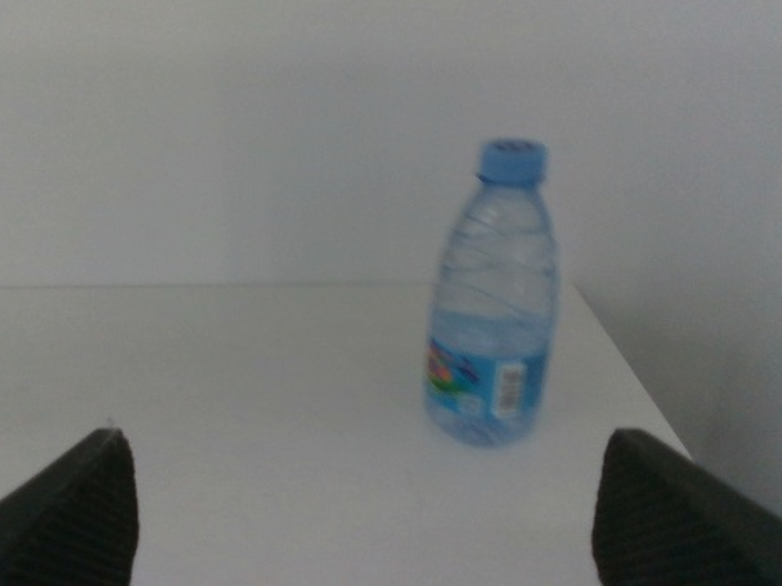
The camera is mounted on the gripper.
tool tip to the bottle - 26.2 centimeters
